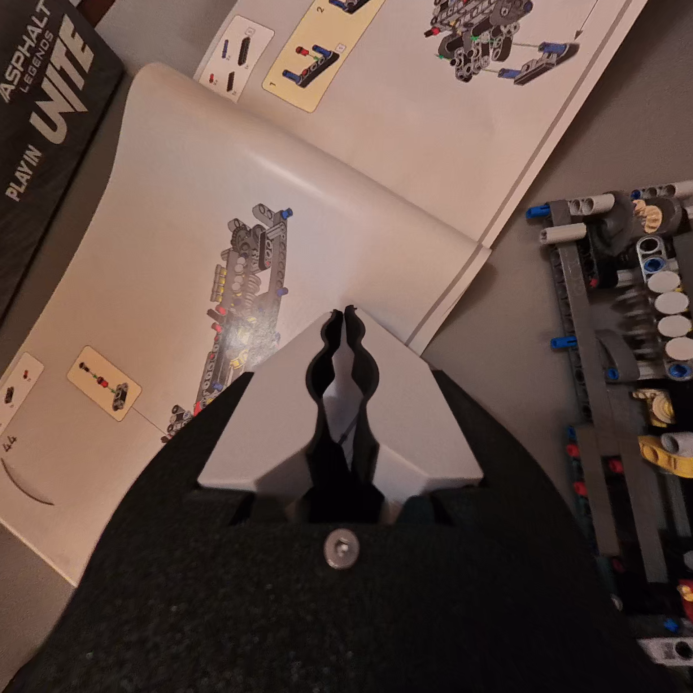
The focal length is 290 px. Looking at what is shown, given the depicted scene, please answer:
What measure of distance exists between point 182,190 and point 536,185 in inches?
7.39

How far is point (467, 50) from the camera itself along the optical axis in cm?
15.1

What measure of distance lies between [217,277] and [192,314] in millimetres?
25

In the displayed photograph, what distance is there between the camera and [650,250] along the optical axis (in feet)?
0.377

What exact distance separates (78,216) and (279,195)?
128 millimetres

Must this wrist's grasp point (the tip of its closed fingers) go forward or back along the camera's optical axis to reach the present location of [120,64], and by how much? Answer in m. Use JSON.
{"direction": "forward", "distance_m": 0.019}

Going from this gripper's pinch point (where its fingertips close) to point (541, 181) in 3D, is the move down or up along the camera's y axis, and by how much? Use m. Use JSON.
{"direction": "up", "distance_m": 0.069}

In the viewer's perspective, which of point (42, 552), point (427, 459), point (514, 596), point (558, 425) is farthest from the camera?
point (42, 552)

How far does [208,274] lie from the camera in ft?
0.528

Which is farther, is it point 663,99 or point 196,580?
point 663,99

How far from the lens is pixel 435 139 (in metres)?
0.150

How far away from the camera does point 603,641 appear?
43 mm

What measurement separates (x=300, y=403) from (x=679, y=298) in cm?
13.2

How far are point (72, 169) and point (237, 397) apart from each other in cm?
19.8

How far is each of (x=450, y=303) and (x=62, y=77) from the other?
23.2cm

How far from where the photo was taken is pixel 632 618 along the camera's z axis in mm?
104

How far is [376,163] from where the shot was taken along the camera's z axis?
6.02 inches

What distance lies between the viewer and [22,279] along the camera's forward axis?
6.98 inches

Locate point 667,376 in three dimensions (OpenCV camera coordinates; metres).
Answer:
(0.126, 0.012, 0.114)

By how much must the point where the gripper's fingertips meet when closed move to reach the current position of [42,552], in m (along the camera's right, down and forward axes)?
(-0.173, 0.131, 0.013)

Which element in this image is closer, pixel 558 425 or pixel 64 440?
pixel 558 425

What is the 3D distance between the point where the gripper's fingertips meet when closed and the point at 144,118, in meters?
0.155

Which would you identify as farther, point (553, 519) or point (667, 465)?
point (667, 465)

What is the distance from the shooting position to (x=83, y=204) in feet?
0.573

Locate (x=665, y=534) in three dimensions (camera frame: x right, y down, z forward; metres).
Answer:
(0.136, 0.080, 0.124)

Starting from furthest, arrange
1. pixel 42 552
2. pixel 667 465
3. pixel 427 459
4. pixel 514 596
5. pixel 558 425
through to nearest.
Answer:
pixel 42 552 > pixel 558 425 > pixel 667 465 > pixel 427 459 > pixel 514 596

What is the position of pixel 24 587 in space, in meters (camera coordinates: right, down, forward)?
(-0.184, 0.137, 0.166)
